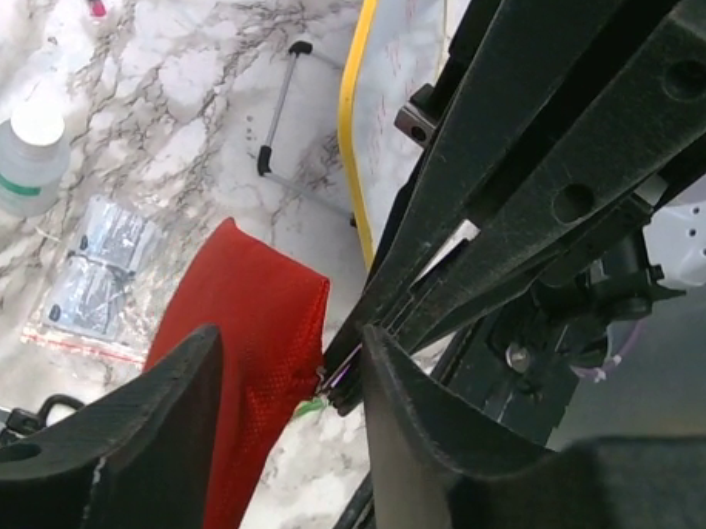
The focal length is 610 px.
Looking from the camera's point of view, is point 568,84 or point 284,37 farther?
point 284,37

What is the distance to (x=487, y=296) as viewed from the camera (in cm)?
18.7

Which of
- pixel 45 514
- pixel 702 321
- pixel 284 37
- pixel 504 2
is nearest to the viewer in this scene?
pixel 45 514

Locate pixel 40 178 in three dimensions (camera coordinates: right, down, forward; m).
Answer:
(-0.192, -0.053, 0.360)

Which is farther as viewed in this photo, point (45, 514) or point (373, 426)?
point (373, 426)

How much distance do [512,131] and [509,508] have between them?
0.11 meters

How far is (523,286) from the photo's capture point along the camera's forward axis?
0.19 metres

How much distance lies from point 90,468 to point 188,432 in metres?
0.04

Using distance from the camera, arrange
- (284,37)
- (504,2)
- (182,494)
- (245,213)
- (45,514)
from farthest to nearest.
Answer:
(284,37) → (245,213) → (504,2) → (182,494) → (45,514)

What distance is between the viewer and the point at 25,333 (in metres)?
0.39

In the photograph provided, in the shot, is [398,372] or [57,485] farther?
[398,372]

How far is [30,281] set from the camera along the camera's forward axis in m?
0.40

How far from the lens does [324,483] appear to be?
46.9cm

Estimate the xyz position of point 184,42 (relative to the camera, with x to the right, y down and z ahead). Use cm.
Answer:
(-14.7, -19.3, 51.6)

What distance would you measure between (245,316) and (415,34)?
0.35 m

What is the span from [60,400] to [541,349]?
0.44m

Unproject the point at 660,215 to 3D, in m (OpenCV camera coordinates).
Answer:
(0.256, -0.041, 0.515)

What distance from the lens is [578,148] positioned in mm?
134

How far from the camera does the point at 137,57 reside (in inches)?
19.23

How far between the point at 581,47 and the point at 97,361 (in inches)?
14.85

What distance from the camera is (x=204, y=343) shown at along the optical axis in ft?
0.42

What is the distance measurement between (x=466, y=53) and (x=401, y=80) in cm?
26.1

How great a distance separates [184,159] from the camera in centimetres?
48.4
